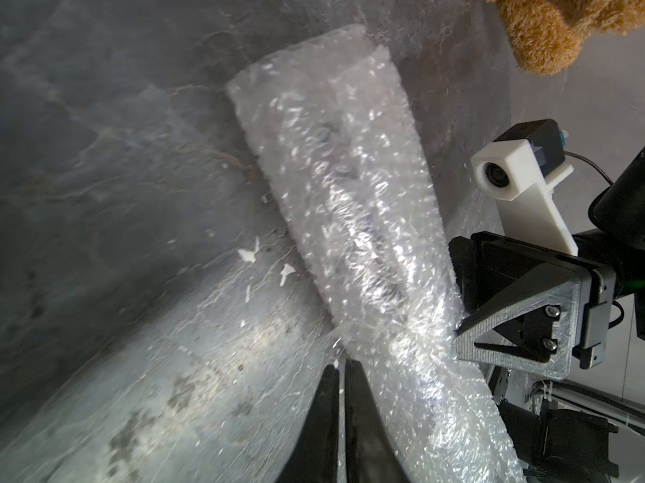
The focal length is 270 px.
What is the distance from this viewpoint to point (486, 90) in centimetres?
33.9

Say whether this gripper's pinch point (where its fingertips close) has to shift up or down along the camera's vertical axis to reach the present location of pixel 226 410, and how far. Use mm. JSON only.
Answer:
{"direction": "down", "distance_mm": 24}

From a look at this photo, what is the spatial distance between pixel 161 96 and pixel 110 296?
6.8 cm

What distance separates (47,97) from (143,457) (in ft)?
0.383

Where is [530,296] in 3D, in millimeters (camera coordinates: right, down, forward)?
(117, 29, 144)

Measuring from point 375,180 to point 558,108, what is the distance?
1.770 ft

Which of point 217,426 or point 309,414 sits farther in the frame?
point 217,426

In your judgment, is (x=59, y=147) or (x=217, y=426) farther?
(x=217, y=426)

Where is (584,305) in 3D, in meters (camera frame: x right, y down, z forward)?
(0.152, 0.035, 0.146)

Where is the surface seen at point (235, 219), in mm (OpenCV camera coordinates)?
(-38, -9, 123)

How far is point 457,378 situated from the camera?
15.1cm

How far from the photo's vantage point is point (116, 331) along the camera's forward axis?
0.098m

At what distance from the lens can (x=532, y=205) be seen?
0.536ft

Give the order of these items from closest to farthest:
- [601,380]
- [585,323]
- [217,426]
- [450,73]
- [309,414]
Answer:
[309,414] → [217,426] → [585,323] → [450,73] → [601,380]

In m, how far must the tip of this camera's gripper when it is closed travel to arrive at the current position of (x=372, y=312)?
0.037

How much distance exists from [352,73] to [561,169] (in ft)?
0.501

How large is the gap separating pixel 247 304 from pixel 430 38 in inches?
10.23

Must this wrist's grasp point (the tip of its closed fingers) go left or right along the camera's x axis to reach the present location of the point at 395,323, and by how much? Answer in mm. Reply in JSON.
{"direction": "right", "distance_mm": 28}

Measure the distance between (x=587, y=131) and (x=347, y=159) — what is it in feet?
1.836

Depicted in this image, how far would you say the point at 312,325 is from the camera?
158 millimetres

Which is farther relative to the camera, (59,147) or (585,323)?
(585,323)

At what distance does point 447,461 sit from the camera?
0.154 m

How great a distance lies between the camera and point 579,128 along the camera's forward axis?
421 millimetres

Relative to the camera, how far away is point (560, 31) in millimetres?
276

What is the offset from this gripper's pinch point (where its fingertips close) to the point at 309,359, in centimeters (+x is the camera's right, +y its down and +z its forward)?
(-1.4, 1.6, 6.2)

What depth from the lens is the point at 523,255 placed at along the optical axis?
0.168 m

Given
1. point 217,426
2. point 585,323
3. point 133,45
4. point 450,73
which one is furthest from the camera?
point 450,73
